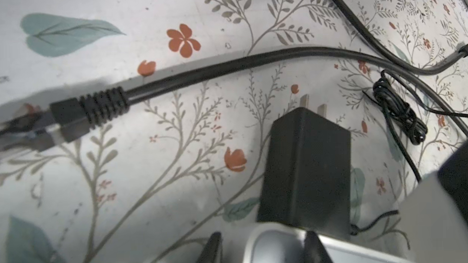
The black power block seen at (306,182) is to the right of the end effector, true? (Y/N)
Y
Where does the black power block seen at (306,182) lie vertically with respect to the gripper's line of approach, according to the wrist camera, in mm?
Up: 14 mm
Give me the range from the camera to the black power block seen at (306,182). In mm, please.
104 mm
